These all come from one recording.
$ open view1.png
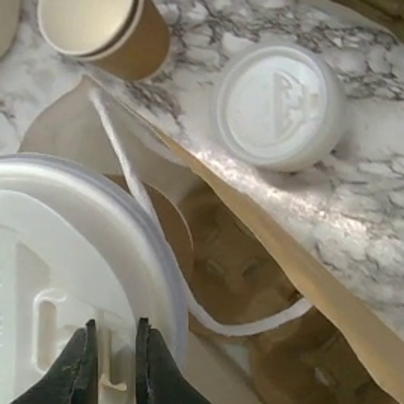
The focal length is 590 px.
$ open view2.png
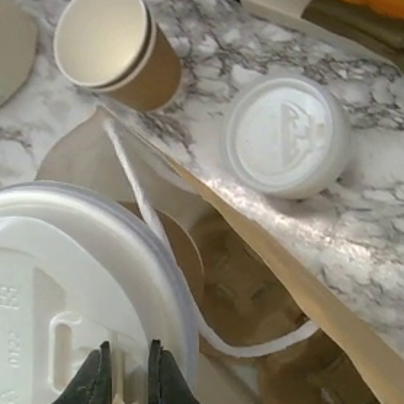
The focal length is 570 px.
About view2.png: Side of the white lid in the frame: right.
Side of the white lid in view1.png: right.
